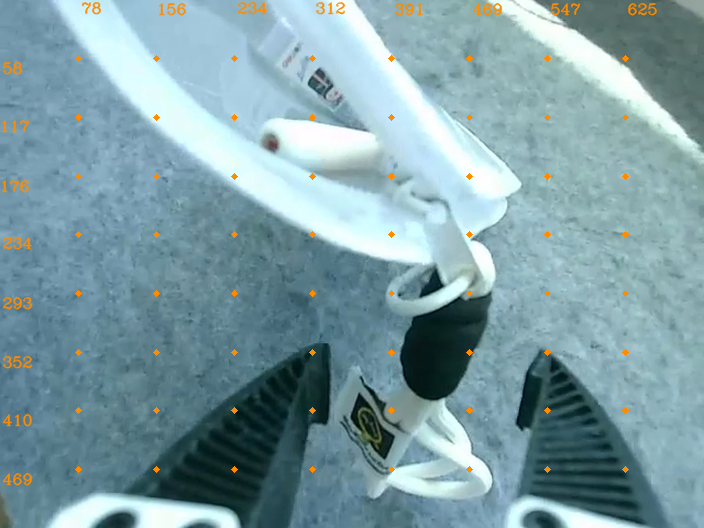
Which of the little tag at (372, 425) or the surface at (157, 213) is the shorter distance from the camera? The little tag at (372, 425).
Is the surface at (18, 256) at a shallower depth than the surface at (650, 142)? Yes.
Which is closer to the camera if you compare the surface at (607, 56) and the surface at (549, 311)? The surface at (549, 311).
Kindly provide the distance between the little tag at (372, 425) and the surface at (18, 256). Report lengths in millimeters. 193 mm.
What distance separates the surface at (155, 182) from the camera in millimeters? 258 mm.
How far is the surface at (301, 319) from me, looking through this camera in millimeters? 227 mm.
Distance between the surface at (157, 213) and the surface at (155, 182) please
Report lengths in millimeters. 20 mm.
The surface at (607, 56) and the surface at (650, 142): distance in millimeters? 73 mm.
